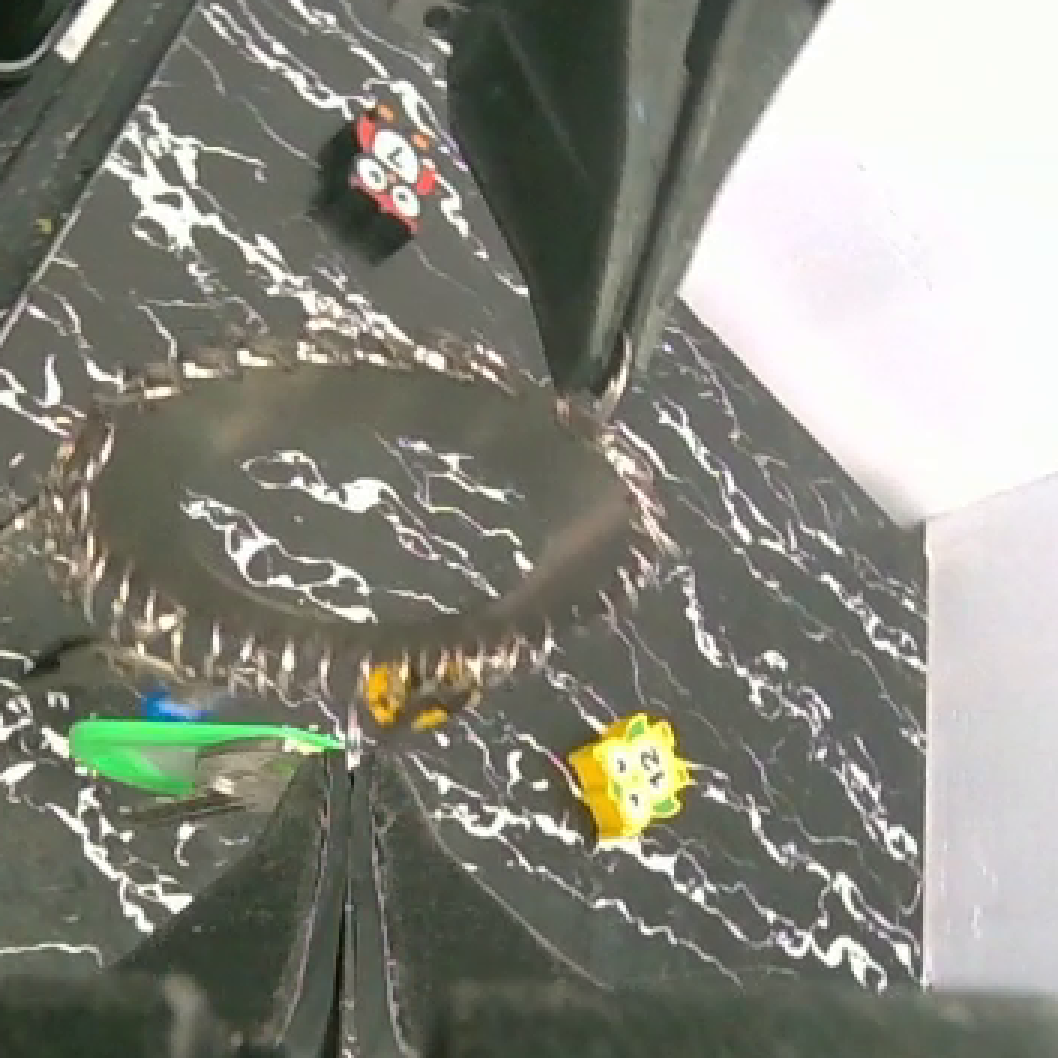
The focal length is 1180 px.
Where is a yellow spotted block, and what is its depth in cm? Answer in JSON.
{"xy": [633, 771], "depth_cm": 60.8}
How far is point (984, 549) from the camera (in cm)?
93.7
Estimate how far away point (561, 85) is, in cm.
22.8
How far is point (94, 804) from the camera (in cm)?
43.1
